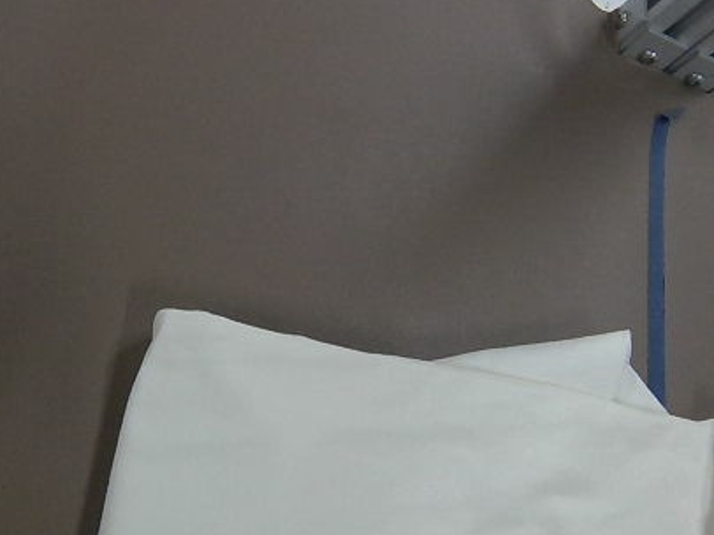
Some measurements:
Q: Is it point (118,342) or point (333,111) that's closer to the camera? Answer in a sentence.
A: Point (118,342) is nearer the lens.
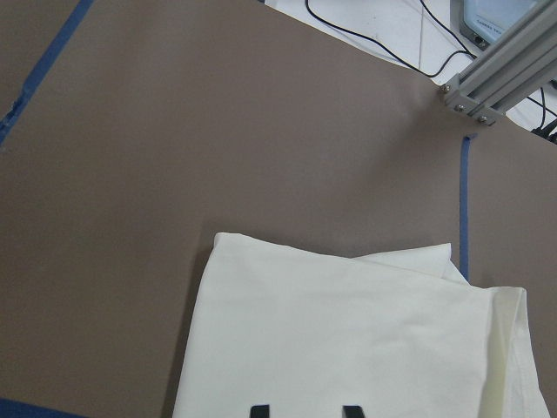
Q: Is it point (90,313) or point (131,111) that's closer to the camera? Answer in a sentence.
A: Point (90,313) is nearer the lens.
